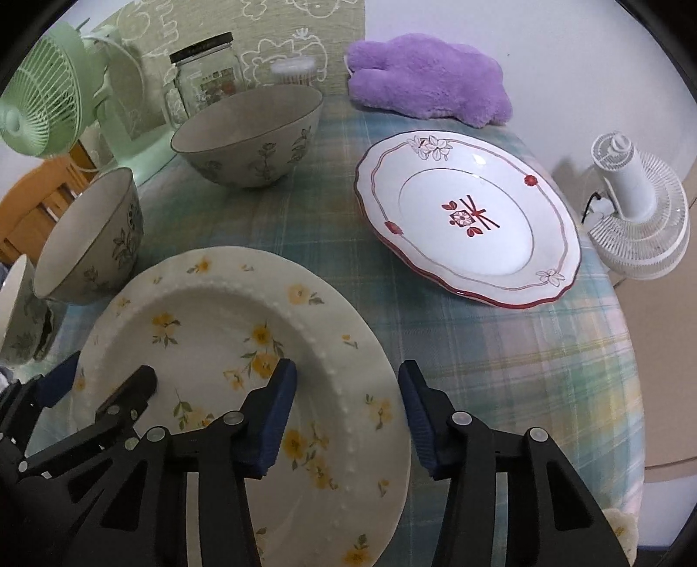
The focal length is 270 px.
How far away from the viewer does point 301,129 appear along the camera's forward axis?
0.153m

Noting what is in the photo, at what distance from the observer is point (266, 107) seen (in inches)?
7.65

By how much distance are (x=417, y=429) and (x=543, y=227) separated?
186 millimetres

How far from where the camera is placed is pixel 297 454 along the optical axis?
0.360 feet

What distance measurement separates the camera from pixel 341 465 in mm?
92

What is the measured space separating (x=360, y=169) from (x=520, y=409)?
184 millimetres

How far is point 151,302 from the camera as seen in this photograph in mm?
128

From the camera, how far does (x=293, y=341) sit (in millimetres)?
121

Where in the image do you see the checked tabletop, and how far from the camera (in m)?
(501, 349), 0.141 m

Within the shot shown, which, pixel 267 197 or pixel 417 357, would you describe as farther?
pixel 267 197

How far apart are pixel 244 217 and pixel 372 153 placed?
0.111m

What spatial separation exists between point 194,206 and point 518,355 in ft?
0.922

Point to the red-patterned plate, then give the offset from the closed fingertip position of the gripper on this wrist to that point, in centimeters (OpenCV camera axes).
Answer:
[471,218], offset (9.4, -9.7, 5.3)

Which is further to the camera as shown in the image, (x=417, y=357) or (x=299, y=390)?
(x=417, y=357)

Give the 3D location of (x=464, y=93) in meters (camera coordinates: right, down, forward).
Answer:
(0.144, -0.250, 0.233)

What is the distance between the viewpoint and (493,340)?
144 millimetres

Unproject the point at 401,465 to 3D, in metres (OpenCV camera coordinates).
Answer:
(0.021, 0.064, 0.088)

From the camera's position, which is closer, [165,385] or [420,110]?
[165,385]

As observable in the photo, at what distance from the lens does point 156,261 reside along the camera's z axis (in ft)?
0.589
